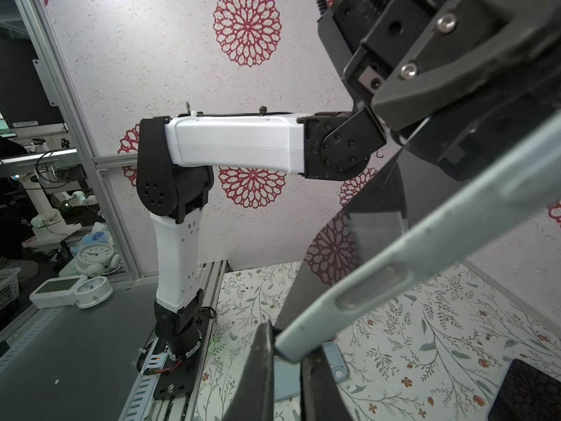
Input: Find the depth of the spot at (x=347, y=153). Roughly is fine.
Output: ~21 centimetres
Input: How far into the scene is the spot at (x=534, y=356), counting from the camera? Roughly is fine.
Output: ~42 centimetres
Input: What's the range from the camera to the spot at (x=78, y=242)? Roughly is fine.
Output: ~100 centimetres
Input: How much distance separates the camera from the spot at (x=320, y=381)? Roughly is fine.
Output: ~7 centimetres
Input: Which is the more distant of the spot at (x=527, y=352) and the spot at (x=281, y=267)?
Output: the spot at (x=281, y=267)
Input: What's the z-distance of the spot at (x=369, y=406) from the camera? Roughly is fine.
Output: ~39 centimetres
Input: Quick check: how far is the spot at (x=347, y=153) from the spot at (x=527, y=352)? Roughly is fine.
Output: ~55 centimetres
